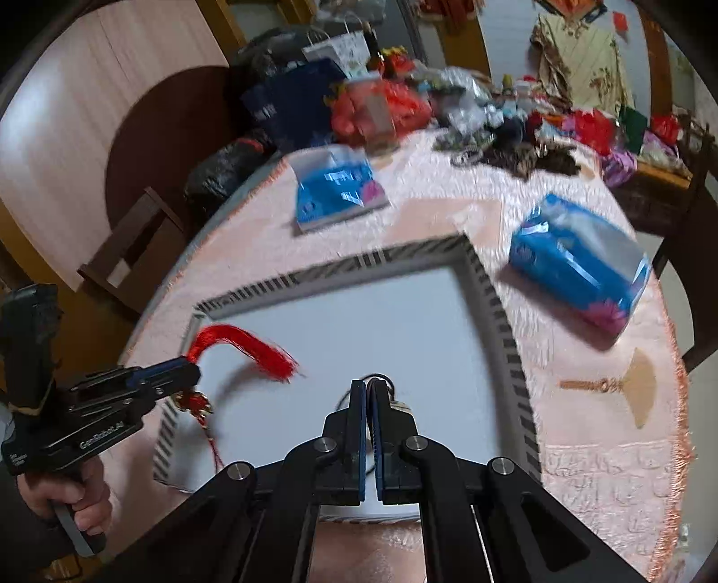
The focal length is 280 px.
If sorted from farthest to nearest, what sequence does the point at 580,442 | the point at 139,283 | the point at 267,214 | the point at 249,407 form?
the point at 139,283 → the point at 267,214 → the point at 249,407 → the point at 580,442

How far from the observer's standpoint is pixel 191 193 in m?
0.676

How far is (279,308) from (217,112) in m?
1.257

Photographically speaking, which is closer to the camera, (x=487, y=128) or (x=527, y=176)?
(x=527, y=176)

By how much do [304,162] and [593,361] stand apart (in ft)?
1.363

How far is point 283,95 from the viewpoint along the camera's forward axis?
1.761 feet

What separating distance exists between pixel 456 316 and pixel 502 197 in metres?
0.210

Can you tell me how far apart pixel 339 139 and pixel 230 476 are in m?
0.707

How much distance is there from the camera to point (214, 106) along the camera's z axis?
0.865 metres

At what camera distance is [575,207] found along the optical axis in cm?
17.9

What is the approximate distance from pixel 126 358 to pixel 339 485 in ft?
1.772

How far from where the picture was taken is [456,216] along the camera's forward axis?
31.5cm

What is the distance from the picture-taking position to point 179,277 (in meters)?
0.462

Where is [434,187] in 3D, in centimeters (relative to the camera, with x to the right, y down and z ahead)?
(10.8, -19.4, 36.8)

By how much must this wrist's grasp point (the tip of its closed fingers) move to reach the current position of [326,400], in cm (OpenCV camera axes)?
(-3.1, 3.3, 9.7)

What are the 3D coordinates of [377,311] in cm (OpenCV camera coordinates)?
(1.5, -0.6, 26.2)

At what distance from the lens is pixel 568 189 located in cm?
29.2

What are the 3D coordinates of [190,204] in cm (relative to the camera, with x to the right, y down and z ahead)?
(-54.6, -36.2, 70.6)

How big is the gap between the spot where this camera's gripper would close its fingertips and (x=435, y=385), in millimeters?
96

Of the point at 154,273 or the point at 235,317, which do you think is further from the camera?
the point at 154,273

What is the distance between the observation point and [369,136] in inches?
19.46

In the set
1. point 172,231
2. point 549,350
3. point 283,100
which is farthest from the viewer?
point 172,231

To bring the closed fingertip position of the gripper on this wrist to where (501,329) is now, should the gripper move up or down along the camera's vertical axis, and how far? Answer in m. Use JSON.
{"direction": "up", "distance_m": 0.028}

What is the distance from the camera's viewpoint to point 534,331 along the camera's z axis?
0.204 meters

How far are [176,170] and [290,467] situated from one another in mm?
1193

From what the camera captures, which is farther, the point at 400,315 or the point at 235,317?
the point at 235,317

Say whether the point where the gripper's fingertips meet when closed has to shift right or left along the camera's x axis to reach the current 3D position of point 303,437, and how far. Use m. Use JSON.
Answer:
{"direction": "left", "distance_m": 0.050}
